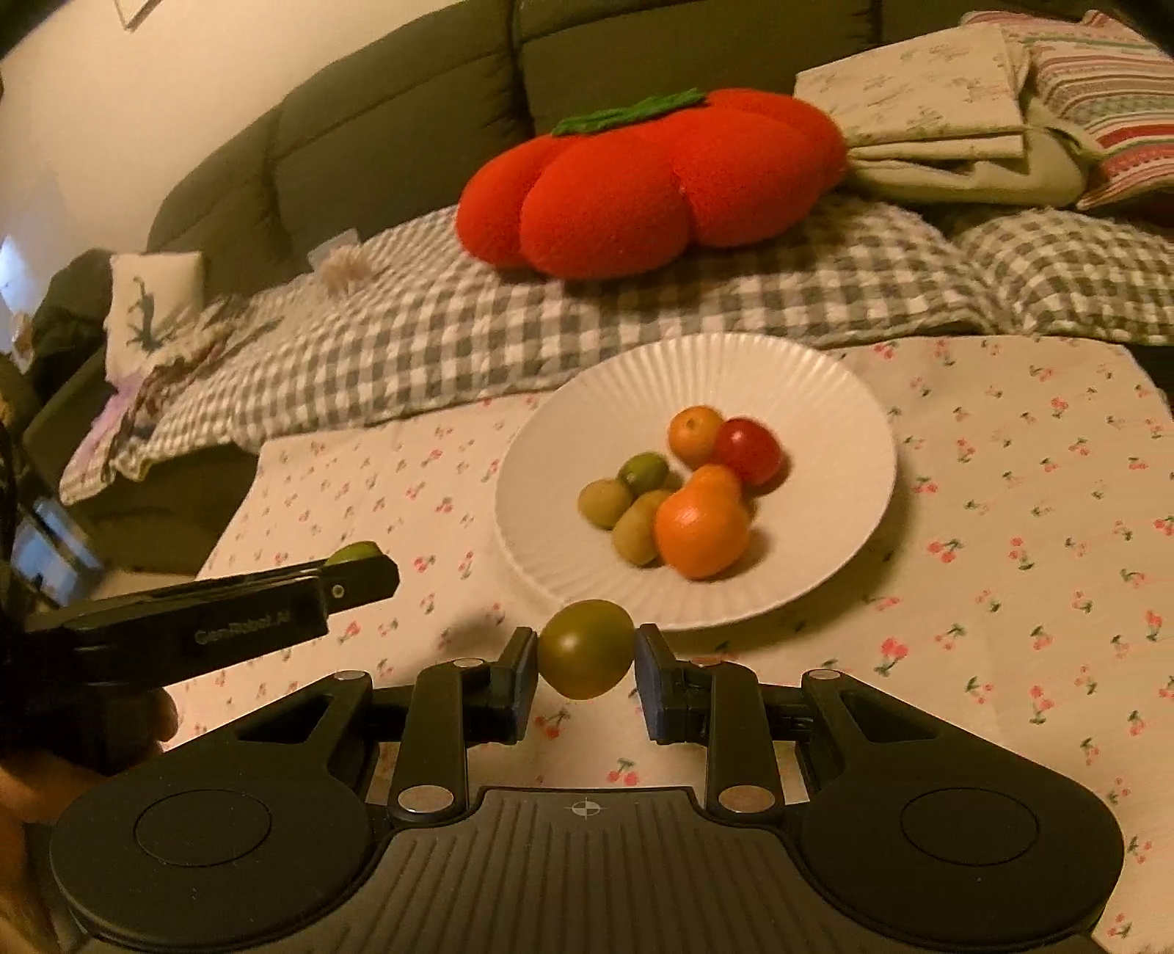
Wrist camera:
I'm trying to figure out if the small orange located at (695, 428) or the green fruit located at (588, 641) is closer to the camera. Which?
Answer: The green fruit.
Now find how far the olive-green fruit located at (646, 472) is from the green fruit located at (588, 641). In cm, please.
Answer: 16.9 cm.
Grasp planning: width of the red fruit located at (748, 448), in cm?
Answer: 3.8 cm.
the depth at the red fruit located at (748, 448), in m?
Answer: 0.267 m.
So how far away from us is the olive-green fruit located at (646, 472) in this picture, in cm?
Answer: 29.0 cm.
